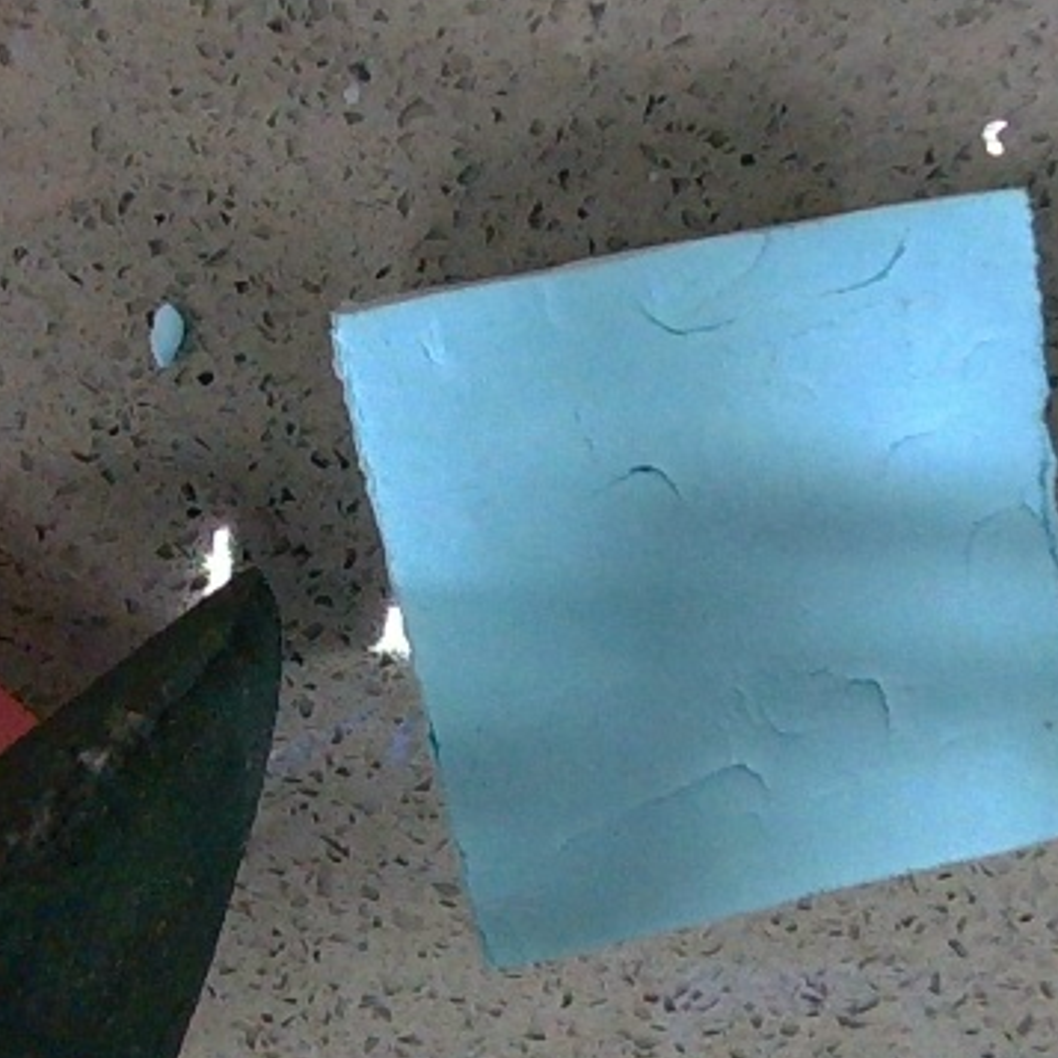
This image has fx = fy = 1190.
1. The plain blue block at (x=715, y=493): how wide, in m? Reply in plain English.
The width of the plain blue block at (x=715, y=493) is 0.056 metres.
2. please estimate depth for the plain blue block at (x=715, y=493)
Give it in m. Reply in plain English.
From the lens, the plain blue block at (x=715, y=493) is about 0.099 metres away.
